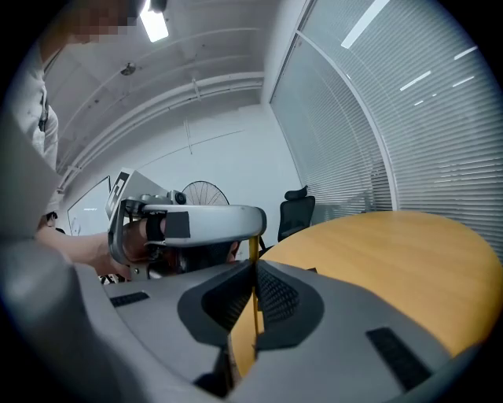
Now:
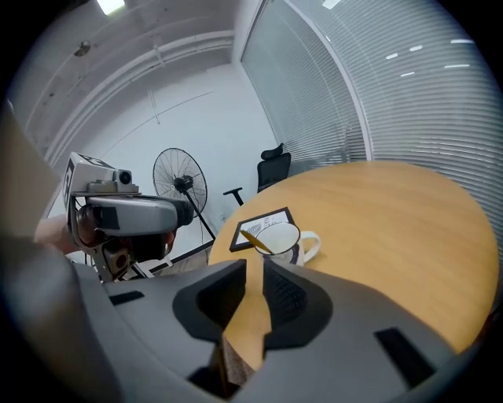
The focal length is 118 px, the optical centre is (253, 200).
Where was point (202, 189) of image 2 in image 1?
hidden
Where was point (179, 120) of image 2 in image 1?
[210, 154]
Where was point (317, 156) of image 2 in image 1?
[341, 199]
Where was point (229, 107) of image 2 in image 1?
[257, 147]
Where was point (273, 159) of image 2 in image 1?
[296, 200]
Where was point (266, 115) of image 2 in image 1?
[291, 156]
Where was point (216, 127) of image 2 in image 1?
[244, 165]
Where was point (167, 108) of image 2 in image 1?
[200, 141]
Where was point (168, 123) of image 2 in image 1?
[200, 156]
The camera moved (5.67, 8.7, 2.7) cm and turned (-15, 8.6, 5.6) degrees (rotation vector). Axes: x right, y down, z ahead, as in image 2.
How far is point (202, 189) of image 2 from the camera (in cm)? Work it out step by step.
In image 1: hidden, so can't triangulate
Depth by eye ~ 105.2 cm
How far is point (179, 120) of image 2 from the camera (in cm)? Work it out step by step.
In image 1: (210, 154)
Lens distortion: too large to triangulate
Depth by eye ~ 126.3 cm
